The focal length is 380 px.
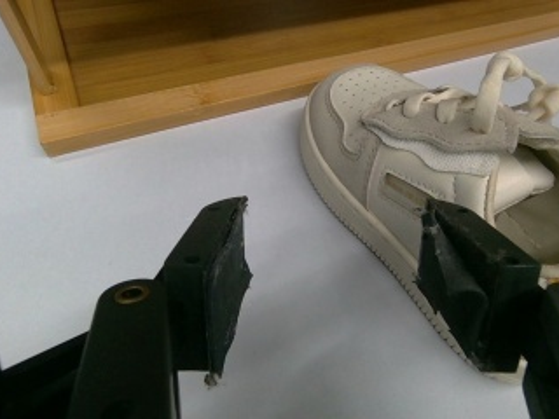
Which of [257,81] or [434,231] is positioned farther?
[257,81]

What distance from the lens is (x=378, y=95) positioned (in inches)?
6.73

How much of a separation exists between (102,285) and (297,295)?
7.8 cm

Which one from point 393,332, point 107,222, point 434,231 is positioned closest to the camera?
point 434,231

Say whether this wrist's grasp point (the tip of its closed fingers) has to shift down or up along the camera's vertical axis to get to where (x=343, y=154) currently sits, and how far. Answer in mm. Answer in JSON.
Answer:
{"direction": "up", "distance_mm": 26}

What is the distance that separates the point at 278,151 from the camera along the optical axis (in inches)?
7.95

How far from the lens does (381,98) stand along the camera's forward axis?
0.541 ft

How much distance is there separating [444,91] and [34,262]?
0.576 feet

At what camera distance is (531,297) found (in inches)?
2.70

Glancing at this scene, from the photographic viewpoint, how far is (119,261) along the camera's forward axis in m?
0.160

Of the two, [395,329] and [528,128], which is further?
[395,329]

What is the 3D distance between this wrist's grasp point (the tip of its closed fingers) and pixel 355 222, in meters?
0.055

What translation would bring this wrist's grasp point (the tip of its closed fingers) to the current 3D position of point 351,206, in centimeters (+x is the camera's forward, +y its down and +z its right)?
(5.0, -0.3, 1.4)

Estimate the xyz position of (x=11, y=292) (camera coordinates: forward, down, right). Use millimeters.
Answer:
(150, 32, -102)

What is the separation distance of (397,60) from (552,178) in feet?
0.471

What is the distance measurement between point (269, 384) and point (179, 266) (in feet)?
0.274

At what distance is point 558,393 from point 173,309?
0.069m

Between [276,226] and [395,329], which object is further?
[276,226]

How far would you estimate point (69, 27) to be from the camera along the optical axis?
0.244m

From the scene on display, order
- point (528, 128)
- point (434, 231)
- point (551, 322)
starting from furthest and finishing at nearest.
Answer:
1. point (528, 128)
2. point (434, 231)
3. point (551, 322)

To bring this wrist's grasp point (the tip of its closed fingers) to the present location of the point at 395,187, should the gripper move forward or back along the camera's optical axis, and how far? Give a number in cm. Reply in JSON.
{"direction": "forward", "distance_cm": 2.9}

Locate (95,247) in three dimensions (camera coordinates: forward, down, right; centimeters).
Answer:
(16.3, 1.6, -7.7)

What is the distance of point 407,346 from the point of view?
14.6 centimetres

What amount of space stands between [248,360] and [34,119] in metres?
0.166

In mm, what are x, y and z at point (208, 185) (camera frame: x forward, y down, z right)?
(185, -11, -34)

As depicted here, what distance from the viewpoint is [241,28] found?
25.8 cm

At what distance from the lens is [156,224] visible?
0.171 m
